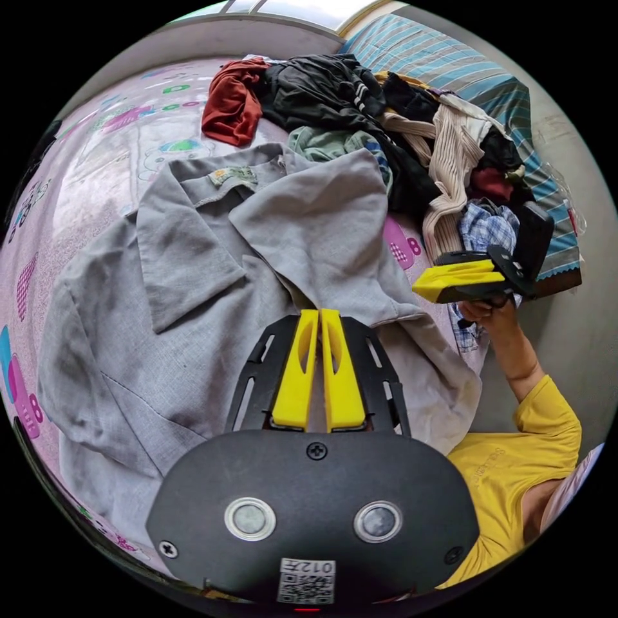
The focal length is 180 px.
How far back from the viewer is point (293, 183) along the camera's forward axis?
20.7 cm

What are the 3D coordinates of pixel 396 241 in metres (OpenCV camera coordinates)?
(0.192, -0.160, 0.359)

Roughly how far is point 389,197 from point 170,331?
479mm

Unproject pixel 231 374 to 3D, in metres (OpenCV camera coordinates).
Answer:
(-0.082, 0.064, 0.173)

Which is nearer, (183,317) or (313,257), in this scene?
(183,317)

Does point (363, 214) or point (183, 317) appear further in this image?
point (363, 214)

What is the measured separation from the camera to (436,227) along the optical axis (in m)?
0.39

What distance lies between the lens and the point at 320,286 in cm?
23.1

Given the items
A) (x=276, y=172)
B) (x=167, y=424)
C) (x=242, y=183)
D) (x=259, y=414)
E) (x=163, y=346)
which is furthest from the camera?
(x=276, y=172)

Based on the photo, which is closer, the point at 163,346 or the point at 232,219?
the point at 163,346

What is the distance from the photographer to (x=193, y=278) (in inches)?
6.54

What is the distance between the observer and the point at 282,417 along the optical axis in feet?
0.20

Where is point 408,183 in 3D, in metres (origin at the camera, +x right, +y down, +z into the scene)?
(0.234, -0.309, 0.326)

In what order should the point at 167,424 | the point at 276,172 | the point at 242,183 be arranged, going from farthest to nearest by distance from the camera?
the point at 276,172 > the point at 242,183 > the point at 167,424

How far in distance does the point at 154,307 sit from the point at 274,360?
0.15 meters

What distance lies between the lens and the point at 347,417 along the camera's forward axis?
0.06m

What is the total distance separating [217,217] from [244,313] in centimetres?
13.3

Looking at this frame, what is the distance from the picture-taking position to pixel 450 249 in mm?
400

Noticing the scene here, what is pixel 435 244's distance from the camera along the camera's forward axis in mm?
370

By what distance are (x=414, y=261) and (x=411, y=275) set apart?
0.159ft

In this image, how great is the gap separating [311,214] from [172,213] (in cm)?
18.3

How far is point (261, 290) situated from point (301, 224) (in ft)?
0.37

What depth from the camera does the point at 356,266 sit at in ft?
0.81
